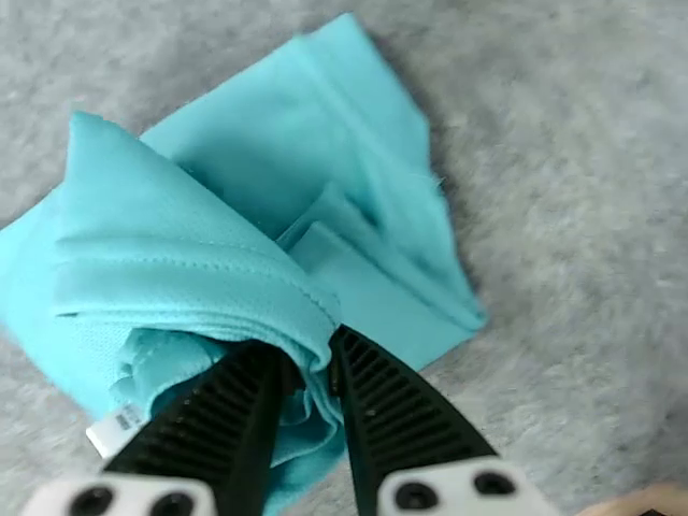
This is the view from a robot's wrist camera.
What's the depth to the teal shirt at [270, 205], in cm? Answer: 17.6 centimetres
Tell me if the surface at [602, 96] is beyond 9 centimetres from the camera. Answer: yes
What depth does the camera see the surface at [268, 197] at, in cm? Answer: 17.6 centimetres
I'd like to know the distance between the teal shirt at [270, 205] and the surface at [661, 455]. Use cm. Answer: 20.6 centimetres
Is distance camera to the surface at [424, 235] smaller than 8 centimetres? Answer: no
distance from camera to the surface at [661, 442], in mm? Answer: 218 millimetres
